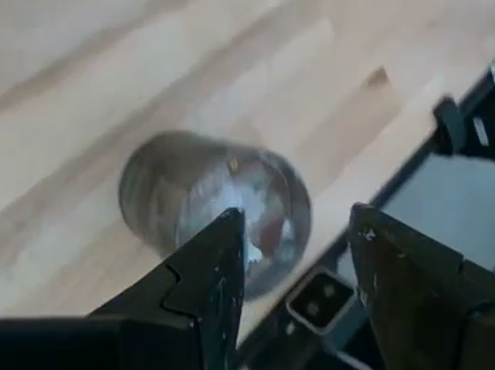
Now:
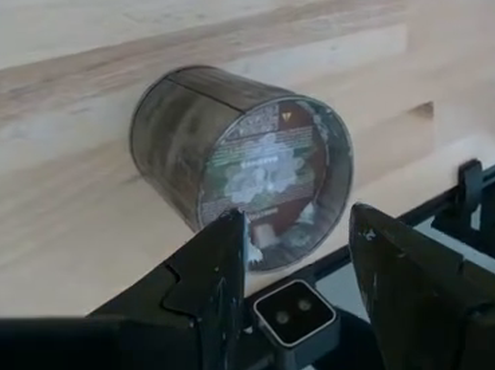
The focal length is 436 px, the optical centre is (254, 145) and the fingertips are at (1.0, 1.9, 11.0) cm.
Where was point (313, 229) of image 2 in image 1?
[294, 243]
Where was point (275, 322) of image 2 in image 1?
[308, 314]
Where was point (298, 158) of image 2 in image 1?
[260, 191]
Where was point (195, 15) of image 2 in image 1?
[135, 98]
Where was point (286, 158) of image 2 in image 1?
[249, 195]
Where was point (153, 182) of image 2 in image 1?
[153, 249]
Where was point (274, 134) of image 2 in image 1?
[230, 182]
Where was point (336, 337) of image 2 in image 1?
[360, 314]
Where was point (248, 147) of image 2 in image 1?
[212, 202]
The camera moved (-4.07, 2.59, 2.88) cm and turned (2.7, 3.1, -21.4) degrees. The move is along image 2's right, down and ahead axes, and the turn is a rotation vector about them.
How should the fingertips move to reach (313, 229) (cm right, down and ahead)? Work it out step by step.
In image 1: (294, 243)
Lens distortion: small
With the camera's turn undone = (294, 243) rotated by (-2.7, -3.1, 21.4) degrees = (228, 268)
Parallax in x = 228 - 313 = -85 px
Pixels from centre = 228 - 254 = -26 px
Depth = (focal length * move right - pixels from centre * move ahead) / parallax = (436 * (-4.07) - (-26) * 2.88) / (-85) = (-1774.52 - (-74.88)) / (-85) = -1699.64 / (-85) = 20.0 cm
Right of the camera = (x - centre x) * depth / focal length = (313 - 254) * 20.0 / 436 = 2.7 cm
Down from the camera = (y - centre y) * depth / focal length = (229 - 145) * 20.0 / 436 = 3.9 cm
Offset = (right, down, depth) - fingertips = (2.7, 3.9, 20.0) - (1.0, 1.9, 11.0) = (1.7, 2.0, 9.0) cm
Is that point where the fingertips would close? no
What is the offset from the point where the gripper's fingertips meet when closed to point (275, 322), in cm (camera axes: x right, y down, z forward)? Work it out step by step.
In image 1: (308, 314)
Lens distortion: small
With the camera's turn undone = (308, 314) rotated by (-2.7, -3.1, 21.4) degrees = (215, 341)
Parallax in x = 215 - 275 = -60 px
Pixels from centre = 215 - 254 = -39 px
Depth = (focal length * move right - pixels from centre * move ahead) / parallax = (436 * (-4.07) - (-39) * 2.88) / (-60) = (-1774.52 - (-112.32)) / (-60) = -1662.2 / (-60) = 27.7 cm
Right of the camera = (x - centre x) * depth / focal length = (275 - 254) * 27.7 / 436 = 1.3 cm
Down from the camera = (y - centre y) * depth / focal length = (322 - 145) * 27.7 / 436 = 11.2 cm
Offset = (right, down, depth) - fingertips = (1.3, 11.2, 27.7) - (1.0, 1.9, 11.0) = (0.3, 9.3, 16.7) cm
Is that point where the fingertips would close? no
